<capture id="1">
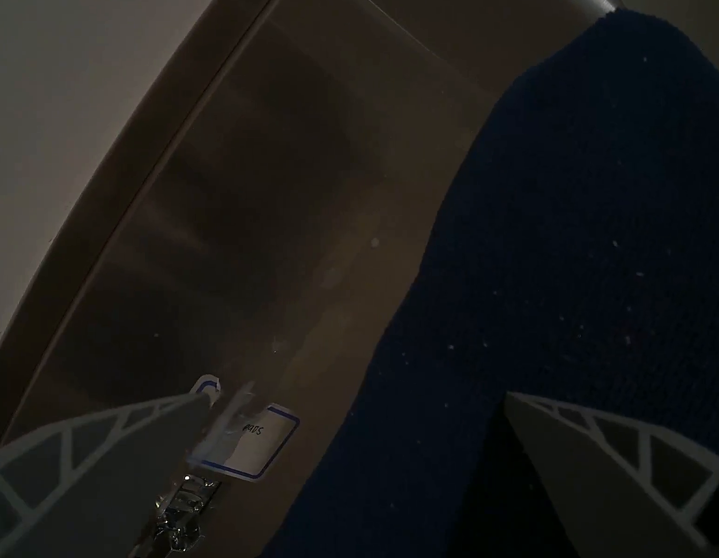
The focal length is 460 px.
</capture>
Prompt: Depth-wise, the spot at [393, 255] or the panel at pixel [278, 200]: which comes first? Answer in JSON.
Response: {"result": "panel at pixel [278, 200]"}

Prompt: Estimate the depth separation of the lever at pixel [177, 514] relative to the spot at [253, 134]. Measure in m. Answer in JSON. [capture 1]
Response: {"result_m": 0.056}

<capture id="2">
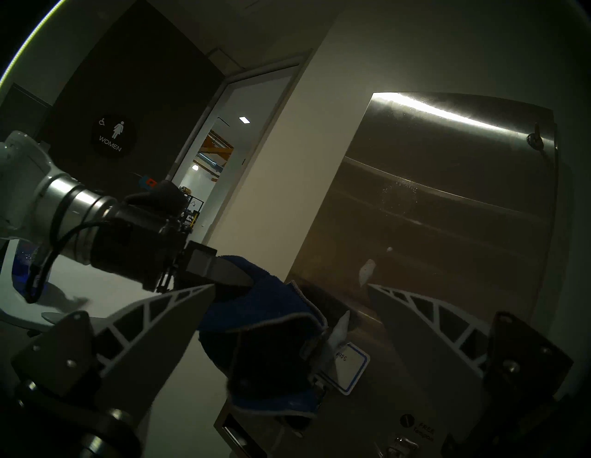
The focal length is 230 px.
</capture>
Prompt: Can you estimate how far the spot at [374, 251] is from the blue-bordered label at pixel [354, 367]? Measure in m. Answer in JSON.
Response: {"result_m": 0.149}

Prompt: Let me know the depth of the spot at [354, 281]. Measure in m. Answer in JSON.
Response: {"result_m": 0.297}

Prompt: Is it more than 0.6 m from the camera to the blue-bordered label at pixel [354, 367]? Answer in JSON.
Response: {"result": false}

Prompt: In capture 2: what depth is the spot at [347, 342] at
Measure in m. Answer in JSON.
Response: {"result_m": 0.274}

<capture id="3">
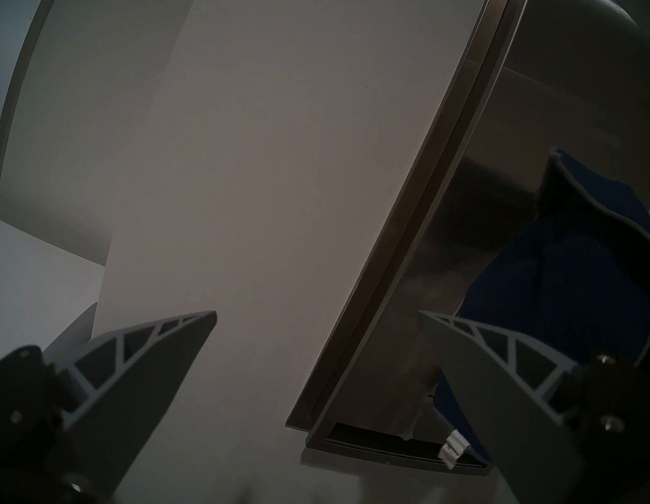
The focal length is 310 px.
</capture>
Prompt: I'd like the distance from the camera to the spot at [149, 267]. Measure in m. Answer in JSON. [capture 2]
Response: {"result_m": 0.208}

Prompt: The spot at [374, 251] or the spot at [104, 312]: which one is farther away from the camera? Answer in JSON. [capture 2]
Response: {"result": "spot at [104, 312]"}

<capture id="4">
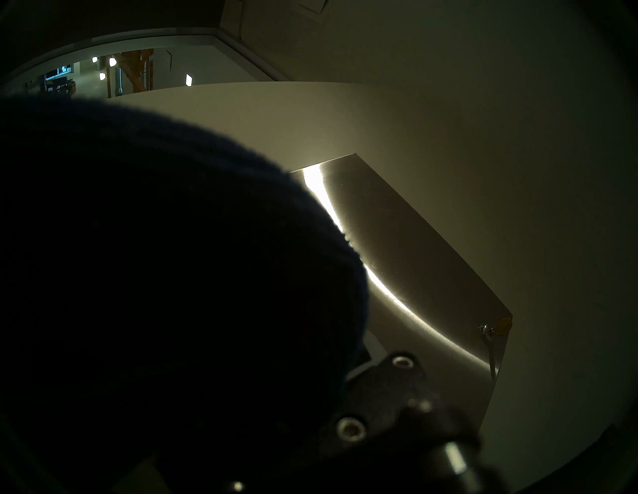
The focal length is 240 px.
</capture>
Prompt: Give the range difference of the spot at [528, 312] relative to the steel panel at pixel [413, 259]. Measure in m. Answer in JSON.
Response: {"result_m": 0.130}

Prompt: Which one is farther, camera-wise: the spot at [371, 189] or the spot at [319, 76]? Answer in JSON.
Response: {"result": "spot at [319, 76]"}

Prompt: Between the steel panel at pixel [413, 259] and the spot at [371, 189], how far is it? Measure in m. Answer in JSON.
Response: {"result_m": 0.102}

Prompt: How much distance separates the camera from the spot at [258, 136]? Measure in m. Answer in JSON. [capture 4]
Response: {"result_m": 0.363}

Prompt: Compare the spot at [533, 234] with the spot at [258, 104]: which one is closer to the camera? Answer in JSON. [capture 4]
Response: {"result": "spot at [258, 104]"}

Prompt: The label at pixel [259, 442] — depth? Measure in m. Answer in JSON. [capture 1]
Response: {"result_m": 0.295}

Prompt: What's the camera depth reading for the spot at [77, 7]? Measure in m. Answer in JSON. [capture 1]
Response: {"result_m": 0.208}

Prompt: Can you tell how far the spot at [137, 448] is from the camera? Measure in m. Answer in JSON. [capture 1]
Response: {"result_m": 0.083}

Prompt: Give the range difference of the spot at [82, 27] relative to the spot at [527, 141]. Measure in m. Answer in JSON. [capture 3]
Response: {"result_m": 0.171}

